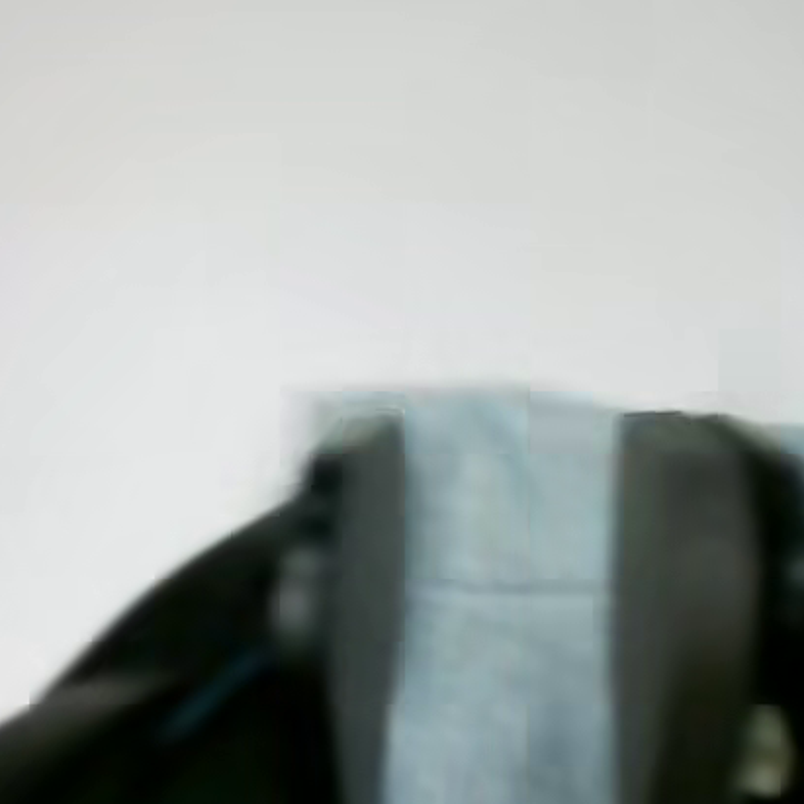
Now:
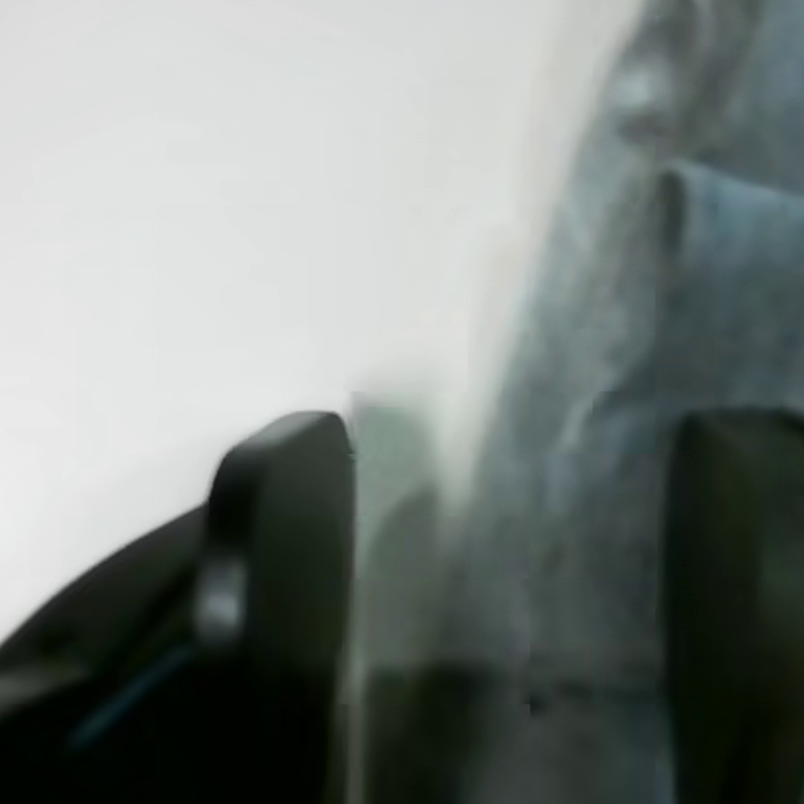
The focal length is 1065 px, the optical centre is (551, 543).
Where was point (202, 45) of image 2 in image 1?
[117, 559]
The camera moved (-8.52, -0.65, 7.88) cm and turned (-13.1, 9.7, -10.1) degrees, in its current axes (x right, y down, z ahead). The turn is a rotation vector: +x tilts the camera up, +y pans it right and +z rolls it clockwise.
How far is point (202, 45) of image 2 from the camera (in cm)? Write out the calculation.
Match in image 1: (117, 559)
Lens distortion: small
Without the rotation = (117, 559) rotated by (13.1, -9.7, 10.1) degrees = (-103, 198)
Disparity in x = -103 − 202 = -305 px
Pixels from centre = -103 − 551 = -654 px
Depth = (focal length × move right − pixels from centre × move ahead) ÷ disparity = (1065 × (-8.52) − (-654) × 7.88) ÷ (-305) = (-9073.8 − (-5153.52)) ÷ (-305) = -3920.28 ÷ (-305) = 12.9 cm
